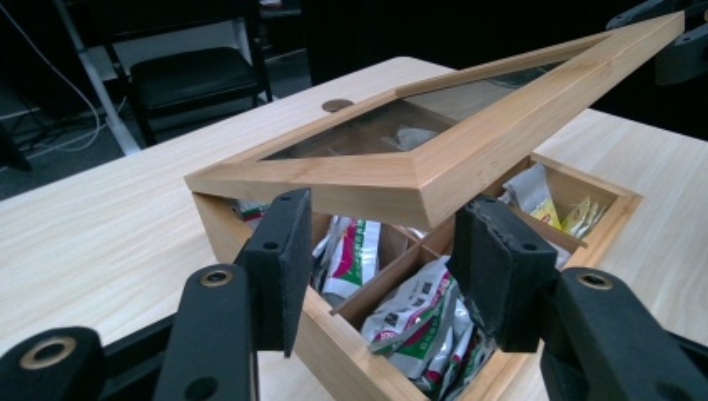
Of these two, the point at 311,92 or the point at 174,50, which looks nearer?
the point at 311,92

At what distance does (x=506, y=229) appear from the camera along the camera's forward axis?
0.08 metres

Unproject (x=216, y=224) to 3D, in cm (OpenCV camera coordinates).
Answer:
(-9.6, 1.7, 25.3)

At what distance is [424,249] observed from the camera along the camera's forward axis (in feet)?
0.71

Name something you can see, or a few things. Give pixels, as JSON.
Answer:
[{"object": "lid", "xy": [466, 151]}]

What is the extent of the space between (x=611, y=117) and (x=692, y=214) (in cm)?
20.5

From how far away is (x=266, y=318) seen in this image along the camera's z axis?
75 millimetres

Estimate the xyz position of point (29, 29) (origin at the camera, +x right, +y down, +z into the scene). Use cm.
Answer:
(-142.9, -75.3, 158.7)

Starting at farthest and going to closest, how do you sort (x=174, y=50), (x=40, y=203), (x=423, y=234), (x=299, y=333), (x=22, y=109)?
(x=22, y=109) → (x=174, y=50) → (x=40, y=203) → (x=423, y=234) → (x=299, y=333)

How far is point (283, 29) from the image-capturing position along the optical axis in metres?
2.48

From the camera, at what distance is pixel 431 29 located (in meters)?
1.29

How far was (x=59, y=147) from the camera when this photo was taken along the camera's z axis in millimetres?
1700

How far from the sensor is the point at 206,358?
0.05m

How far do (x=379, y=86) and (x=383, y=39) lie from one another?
3.453 feet

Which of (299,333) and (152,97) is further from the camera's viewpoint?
(152,97)

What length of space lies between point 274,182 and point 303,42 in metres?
2.70

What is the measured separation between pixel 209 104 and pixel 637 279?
47.31 inches

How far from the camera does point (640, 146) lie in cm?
44.1
